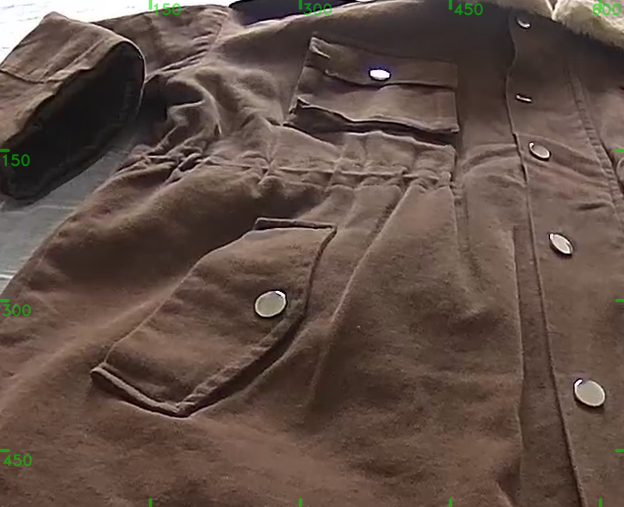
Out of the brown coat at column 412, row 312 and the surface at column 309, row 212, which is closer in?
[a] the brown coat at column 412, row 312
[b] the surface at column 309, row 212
[a]
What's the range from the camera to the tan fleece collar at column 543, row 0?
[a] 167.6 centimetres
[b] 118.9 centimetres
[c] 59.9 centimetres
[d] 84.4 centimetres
[c]
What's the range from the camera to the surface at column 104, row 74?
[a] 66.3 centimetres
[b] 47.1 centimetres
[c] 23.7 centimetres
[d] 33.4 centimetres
[b]
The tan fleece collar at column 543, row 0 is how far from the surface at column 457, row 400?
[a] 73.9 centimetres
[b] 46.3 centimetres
[b]
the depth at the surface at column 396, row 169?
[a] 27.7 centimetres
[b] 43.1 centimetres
[b]
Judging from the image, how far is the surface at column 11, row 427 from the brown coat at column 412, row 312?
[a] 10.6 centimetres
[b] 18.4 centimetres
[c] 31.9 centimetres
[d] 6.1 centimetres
[b]
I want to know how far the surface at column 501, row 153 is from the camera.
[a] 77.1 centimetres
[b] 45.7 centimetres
[b]
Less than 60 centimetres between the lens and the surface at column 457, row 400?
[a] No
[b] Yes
[b]
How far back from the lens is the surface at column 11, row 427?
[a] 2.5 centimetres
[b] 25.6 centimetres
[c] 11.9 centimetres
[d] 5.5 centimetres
[b]
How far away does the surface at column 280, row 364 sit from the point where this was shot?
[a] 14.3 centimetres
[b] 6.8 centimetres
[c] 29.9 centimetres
[c]
